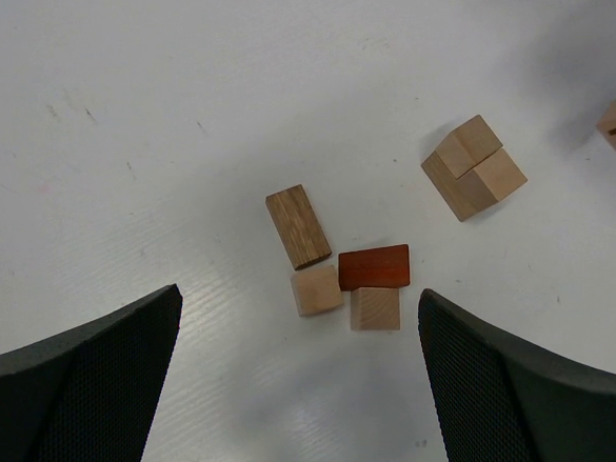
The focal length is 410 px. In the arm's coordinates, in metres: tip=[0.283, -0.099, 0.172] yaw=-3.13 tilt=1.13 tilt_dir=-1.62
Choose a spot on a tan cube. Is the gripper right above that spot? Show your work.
Tan cube: at (318, 295)
Where the gripper would land: (282, 322)
Gap right in the picture: about 0.024 m
Gap up in the picture: about 0.017 m
Picture right, in the arm's axes = (cos(yaw), sin(yaw)) = (cos(-3.13), sin(-3.13)) = (-1.000, -0.012)
Picture up, in the arm's axes = (-sin(yaw), cos(yaw)) = (0.012, -1.000)
Move = gap right * picture right + gap up * picture up = 0.024 * (-1.000, -0.012) + 0.017 * (0.012, -1.000) = (-0.024, -0.017) m
Goal = tip + move = (0.283, -0.099) + (-0.024, -0.017) = (0.259, -0.116) m
Length of the move = sqrt((-0.024)^2 + (-0.017)^2) = 0.029 m
Lined up (within 0.02 m)? 0.029 >= 0.02, so no
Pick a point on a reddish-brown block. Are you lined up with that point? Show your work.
Reddish-brown block: at (376, 266)
Where the gripper would land: (282, 322)
Gap right in the picture: about 0.067 m
Gap up in the picture: about 0.039 m
Picture right, in the arm's axes = (cos(yaw), sin(yaw)) = (cos(-3.13), sin(-3.13)) = (-1.000, -0.012)
Picture up, in the arm's axes = (-sin(yaw), cos(yaw)) = (0.012, -1.000)
Move = gap right * picture right + gap up * picture up = 0.067 * (-1.000, -0.012) + 0.039 * (0.012, -1.000) = (-0.067, -0.040) m
Goal = tip + move = (0.283, -0.099) + (-0.067, -0.040) = (0.216, -0.139) m
Length of the move = sqrt((-0.067)^2 + (-0.040)^2) = 0.078 m
Lined up (within 0.02 m)? 0.078 >= 0.02, so no
